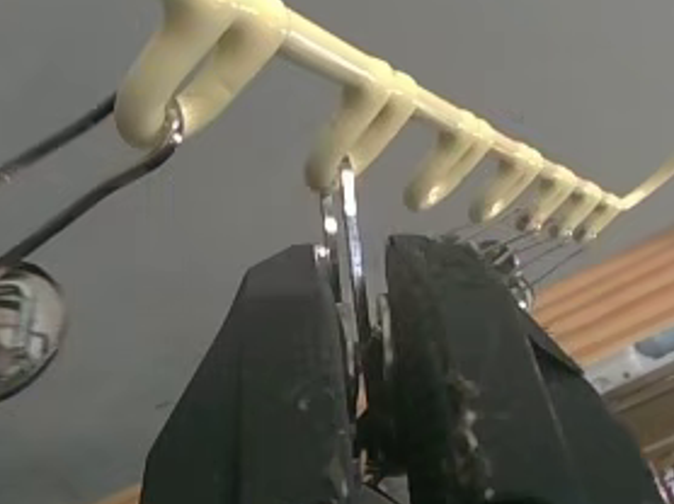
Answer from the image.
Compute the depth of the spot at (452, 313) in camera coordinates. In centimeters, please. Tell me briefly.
From the viewpoint of this photo, the spot at (452, 313) is 8.2 cm away.
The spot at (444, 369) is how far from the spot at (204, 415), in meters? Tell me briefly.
As the crow flies, the spot at (204, 415) to the spot at (444, 369) is 0.019 m.
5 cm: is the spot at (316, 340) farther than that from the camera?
yes
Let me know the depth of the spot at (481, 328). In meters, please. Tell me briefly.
Looking through the camera, the spot at (481, 328) is about 0.080 m away.
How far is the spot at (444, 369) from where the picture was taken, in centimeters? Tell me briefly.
The depth of the spot at (444, 369) is 7.5 cm.
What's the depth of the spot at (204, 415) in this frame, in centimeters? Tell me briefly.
In camera coordinates, the spot at (204, 415) has a depth of 7.4 cm.
